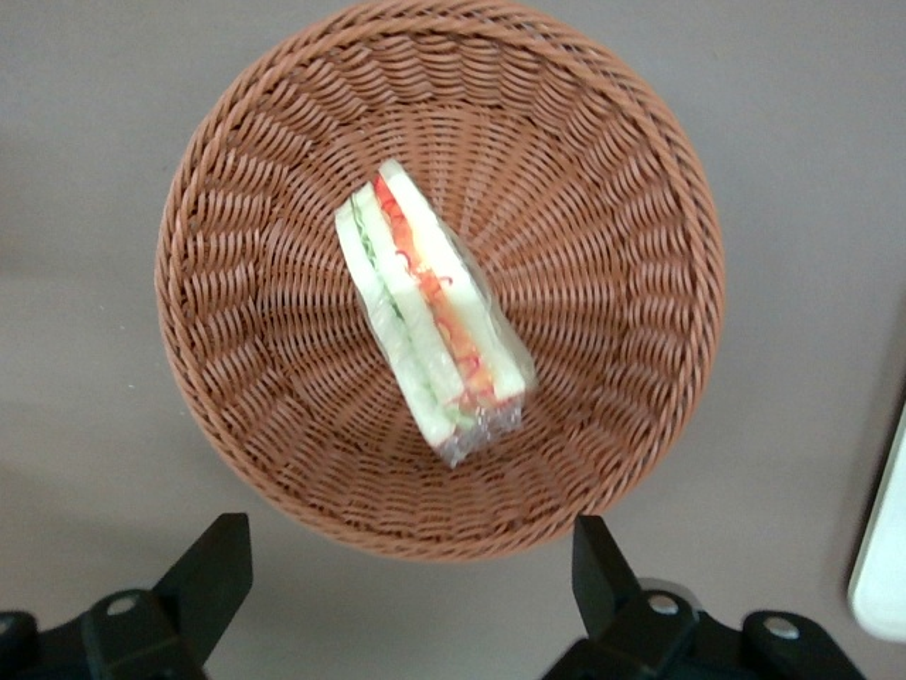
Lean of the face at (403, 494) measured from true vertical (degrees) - 30 degrees
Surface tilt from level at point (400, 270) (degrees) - 41 degrees
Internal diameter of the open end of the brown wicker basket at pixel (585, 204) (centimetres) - 27 centimeters
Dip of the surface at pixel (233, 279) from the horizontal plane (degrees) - 57 degrees
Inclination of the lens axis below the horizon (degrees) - 77 degrees
